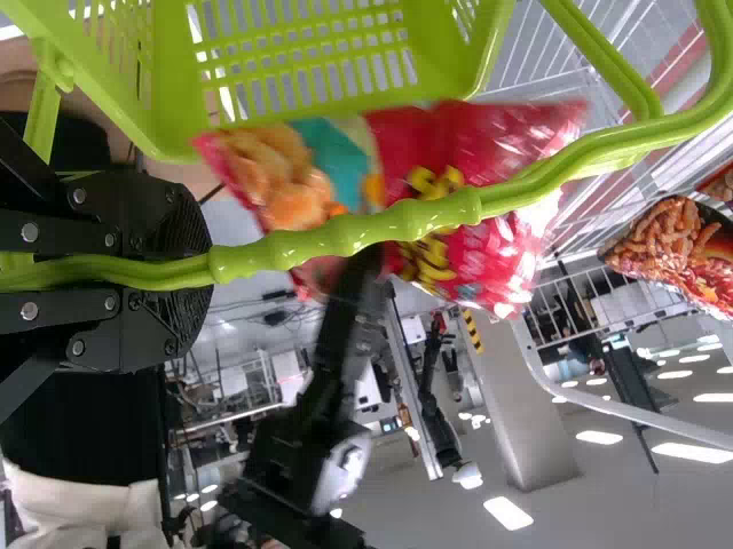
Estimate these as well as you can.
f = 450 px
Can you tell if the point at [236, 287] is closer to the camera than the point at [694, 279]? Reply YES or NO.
NO
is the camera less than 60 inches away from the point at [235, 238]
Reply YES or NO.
NO
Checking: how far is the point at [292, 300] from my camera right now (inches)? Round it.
150
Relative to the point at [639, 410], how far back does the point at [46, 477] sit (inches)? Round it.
24
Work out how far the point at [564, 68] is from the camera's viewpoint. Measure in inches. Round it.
26
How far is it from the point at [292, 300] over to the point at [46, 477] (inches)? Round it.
106
